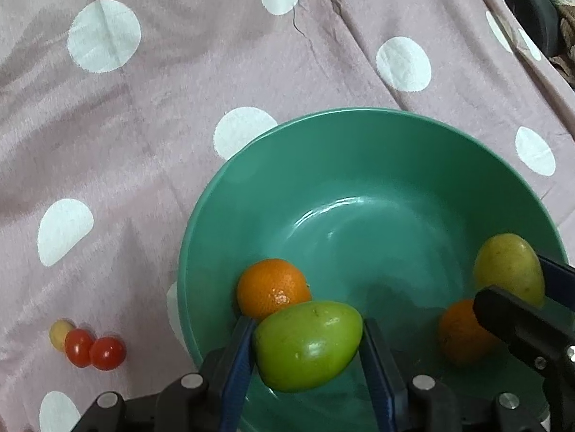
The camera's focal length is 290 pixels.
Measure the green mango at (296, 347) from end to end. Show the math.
Physical size ≈ 3.9 cm
Edges: (256, 356), (362, 334)
Size in pixels = sqrt((362 - 256)^2 + (356 - 334)^2) = 108 px
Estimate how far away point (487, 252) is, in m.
0.110
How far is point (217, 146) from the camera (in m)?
0.268
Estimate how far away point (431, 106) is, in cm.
28.0
